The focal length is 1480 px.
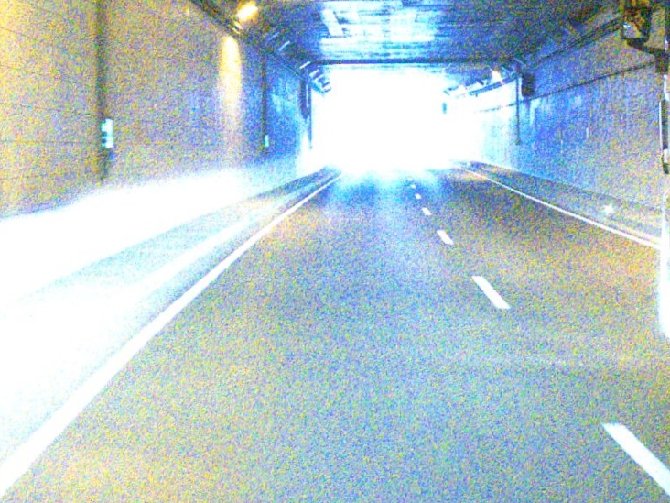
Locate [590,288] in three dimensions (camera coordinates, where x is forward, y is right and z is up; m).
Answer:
(15.58, 2.68, -0.37)

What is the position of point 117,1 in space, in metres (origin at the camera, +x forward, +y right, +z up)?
(17.90, -2.65, 2.90)

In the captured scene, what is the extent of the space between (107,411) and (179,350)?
241 centimetres

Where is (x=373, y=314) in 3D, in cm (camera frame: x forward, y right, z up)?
(1311, 35, -52)

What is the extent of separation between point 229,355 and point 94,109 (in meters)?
6.42

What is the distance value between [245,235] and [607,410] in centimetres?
1577

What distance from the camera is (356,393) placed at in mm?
9085

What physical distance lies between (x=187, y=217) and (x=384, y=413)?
16.7 meters

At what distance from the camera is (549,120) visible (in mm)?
49143

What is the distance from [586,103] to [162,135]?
20.5 m

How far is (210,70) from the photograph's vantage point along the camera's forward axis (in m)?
28.5

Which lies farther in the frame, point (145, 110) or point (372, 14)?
point (372, 14)

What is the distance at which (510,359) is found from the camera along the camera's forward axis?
34.9 feet

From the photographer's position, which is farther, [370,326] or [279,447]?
[370,326]

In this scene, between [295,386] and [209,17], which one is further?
[209,17]

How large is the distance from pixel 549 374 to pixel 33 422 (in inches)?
139

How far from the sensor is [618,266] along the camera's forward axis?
60.7 ft

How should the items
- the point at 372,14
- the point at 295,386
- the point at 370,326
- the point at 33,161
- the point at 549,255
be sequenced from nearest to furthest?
the point at 295,386 → the point at 370,326 → the point at 33,161 → the point at 549,255 → the point at 372,14

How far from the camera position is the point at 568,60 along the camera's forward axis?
43619mm

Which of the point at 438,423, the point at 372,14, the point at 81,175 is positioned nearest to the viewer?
the point at 438,423

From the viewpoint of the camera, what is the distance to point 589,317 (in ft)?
43.1

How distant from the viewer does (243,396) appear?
29.3 feet

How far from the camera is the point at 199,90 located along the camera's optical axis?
2685 cm
